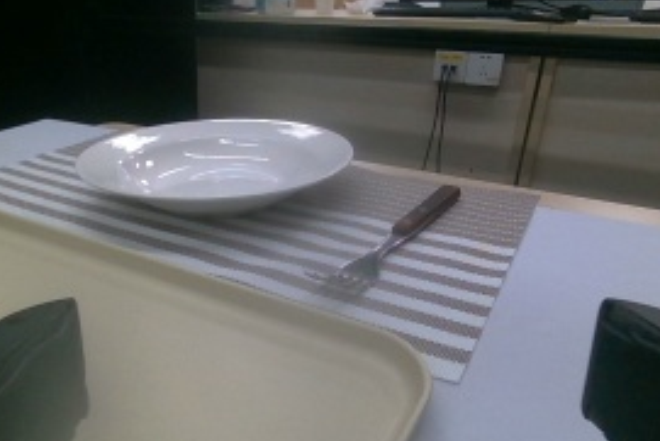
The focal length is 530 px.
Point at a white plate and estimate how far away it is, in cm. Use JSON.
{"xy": [205, 166], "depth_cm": 46.8}
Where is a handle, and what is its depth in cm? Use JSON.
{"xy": [444, 198], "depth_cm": 39.0}
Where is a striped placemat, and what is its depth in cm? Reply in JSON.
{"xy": [429, 300], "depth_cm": 28.1}
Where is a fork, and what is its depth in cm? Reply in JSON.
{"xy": [354, 276], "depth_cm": 30.4}
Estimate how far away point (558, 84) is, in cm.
132.1
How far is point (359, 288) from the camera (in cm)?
29.4
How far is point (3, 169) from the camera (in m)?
0.49
